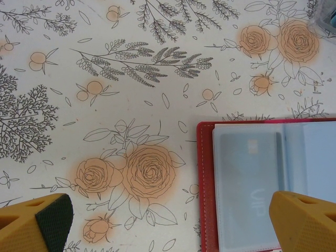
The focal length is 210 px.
What distance is the spot at pixel column 307, row 124 from the camera at, in cm? Round it. Format: JSON
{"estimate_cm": 17}
I'm wondering how far the spot at pixel column 63, row 93 is from the card holder at column 206, row 199. Measure in cm. Round it. Format: JSON
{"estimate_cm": 14}
Check whether the distance from the camera to the card holder at column 206, row 199 is below 20 centimeters. Format: JSON
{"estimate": true}
Range to the spot at pixel column 146, row 115, in cm? Round it. Format: JSON
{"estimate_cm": 16}
In this picture, how far from the camera is the spot at pixel column 63, row 93, in cm? Round it. Format: JSON
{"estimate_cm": 16}
Range to the spot at pixel column 81, row 93, in cm? Round it. Format: JSON
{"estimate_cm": 16}
How far from the camera would you say the spot at pixel column 116, row 42 is, in cm? Round it. Format: JSON
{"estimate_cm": 16}
How far from the camera would you say the spot at pixel column 293, row 24 is, in cm? Round it. Format: JSON
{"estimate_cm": 18}
